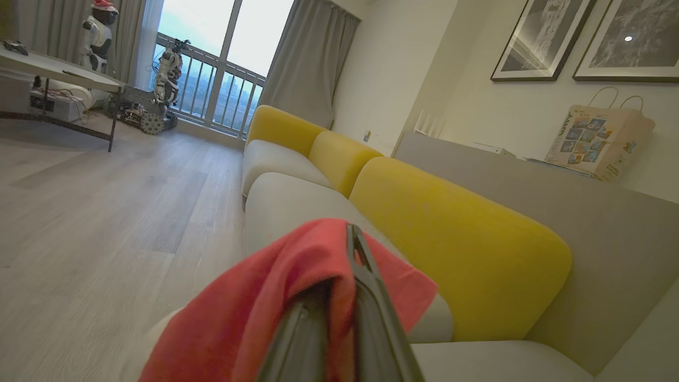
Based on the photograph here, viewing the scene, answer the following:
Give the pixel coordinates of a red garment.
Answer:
[254,313]

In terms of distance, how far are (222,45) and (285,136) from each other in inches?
63.16

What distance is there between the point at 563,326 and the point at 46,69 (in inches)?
100.94

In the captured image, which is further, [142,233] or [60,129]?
[60,129]

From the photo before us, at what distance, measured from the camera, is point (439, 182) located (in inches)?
45.94

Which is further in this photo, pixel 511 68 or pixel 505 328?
pixel 511 68

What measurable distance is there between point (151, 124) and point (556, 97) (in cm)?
321.7

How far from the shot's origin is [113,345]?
0.673 meters

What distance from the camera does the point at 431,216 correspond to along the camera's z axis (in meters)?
1.053

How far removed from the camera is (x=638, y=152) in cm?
93.8

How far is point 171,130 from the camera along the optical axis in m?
2.988

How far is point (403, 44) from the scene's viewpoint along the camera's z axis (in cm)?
229.0

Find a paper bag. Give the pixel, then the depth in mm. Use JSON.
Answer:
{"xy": [599, 135], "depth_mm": 991}

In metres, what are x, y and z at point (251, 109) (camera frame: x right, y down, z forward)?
(-1.156, -1.100, 3.514)

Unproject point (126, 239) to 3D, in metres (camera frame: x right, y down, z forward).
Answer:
(-0.867, 0.192, 1.070)

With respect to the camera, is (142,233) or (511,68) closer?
(142,233)

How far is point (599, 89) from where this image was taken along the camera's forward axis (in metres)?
1.187

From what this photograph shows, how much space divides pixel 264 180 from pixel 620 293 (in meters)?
1.413

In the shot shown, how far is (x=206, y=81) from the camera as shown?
10.781ft
